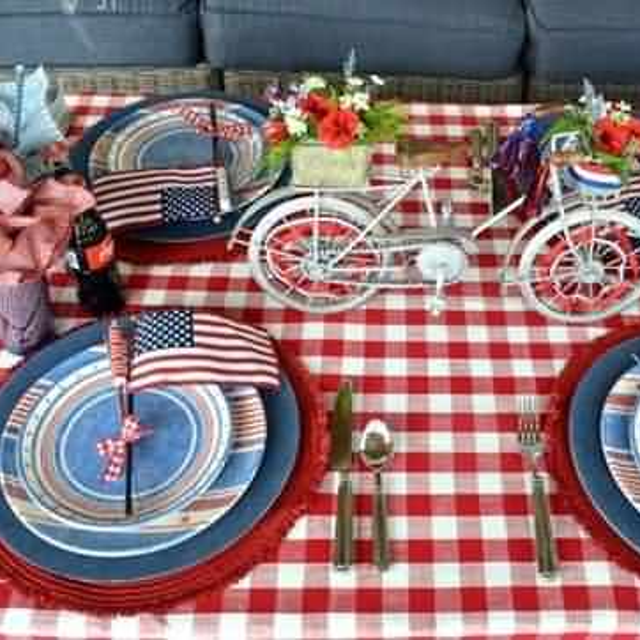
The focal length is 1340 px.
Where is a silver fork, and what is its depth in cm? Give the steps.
Pixel: (538, 487)
Endpoints: (524, 396), (548, 577)
Apparent size = sqrt((548 - 524)**2 + (577 - 396)**2) = 183 px
Physical size ~ 19.1 cm
Depth = focal length * physical size / apparent size = 1340 * 19.1 / 183 = 139.9 cm
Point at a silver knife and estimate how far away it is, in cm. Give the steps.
Pixel: (343, 476)
Endpoints: (343, 382), (343, 570)
Apparent size = 570 - 382 = 188 px
Physical size ~ 19.5 cm
Depth = focal length * physical size / apparent size = 1340 * 19.5 / 188 = 139.0 cm
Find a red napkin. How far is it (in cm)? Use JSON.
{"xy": [13, 225], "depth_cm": 131.3}
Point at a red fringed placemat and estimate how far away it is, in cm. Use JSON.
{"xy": [172, 582], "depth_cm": 128.0}
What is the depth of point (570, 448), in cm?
139.8
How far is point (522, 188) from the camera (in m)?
1.616
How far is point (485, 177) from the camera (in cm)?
168.5
